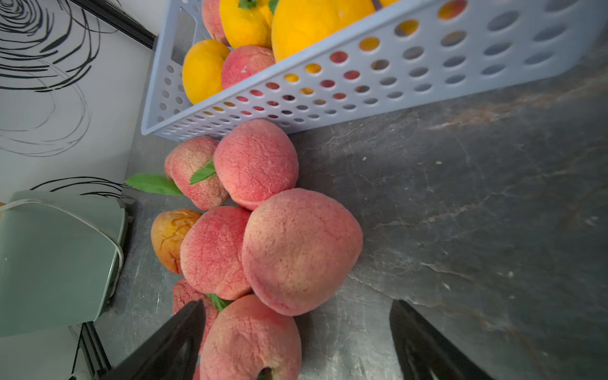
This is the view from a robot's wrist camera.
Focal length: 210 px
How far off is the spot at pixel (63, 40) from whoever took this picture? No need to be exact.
About 51 centimetres.
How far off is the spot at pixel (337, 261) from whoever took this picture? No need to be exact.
About 11 centimetres.
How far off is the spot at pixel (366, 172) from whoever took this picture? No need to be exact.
About 16 centimetres.
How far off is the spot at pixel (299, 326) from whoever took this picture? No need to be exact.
About 17 centimetres.
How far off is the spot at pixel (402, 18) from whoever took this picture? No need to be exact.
About 8 centimetres.
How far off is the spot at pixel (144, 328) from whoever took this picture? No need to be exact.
About 34 centimetres.
